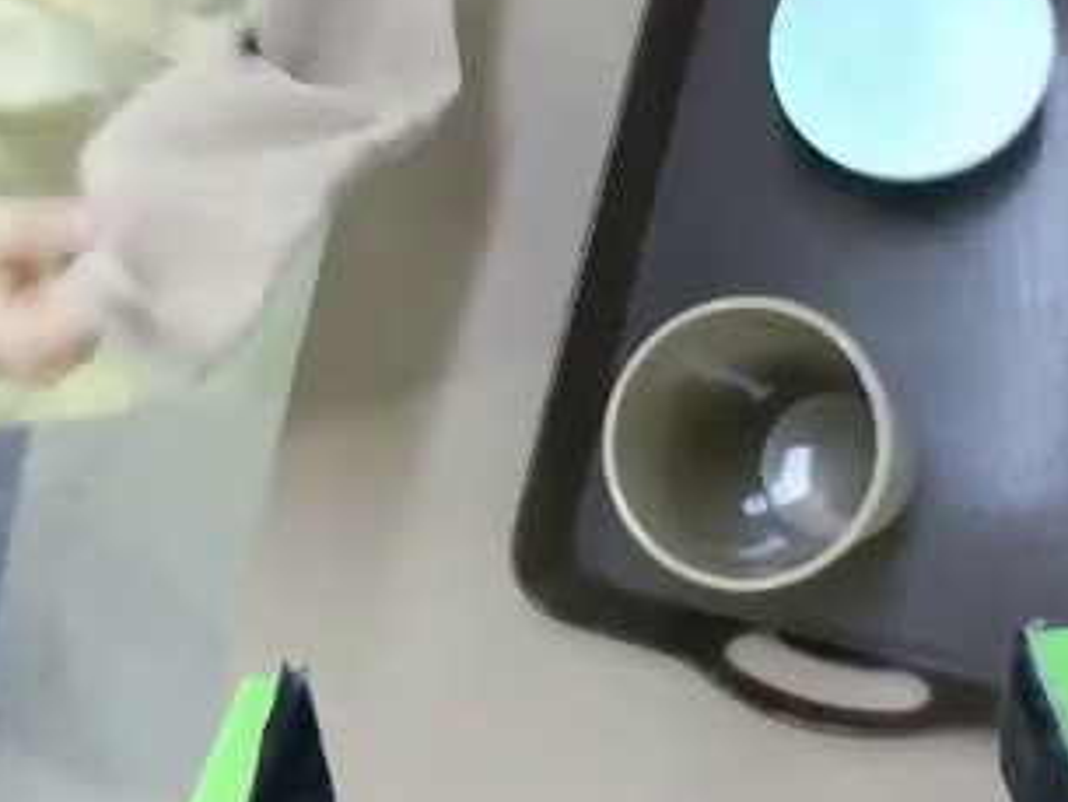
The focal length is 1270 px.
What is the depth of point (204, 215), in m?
0.46
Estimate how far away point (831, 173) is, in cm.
54.5
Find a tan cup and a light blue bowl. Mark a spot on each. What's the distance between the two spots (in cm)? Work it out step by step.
Tan cup: pixel (751, 443), depth ≈ 50.5 cm
Light blue bowl: pixel (915, 33), depth ≈ 49.1 cm
Offset across the image ≈ 17.7 cm
Depth offset = 50.5 − 49.1 = 1.4 cm
Straight-line distance = √(offset across the image² + depth offset²) = √(17.7² + 1.4²) = 17.8 cm
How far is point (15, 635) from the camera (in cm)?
175.5
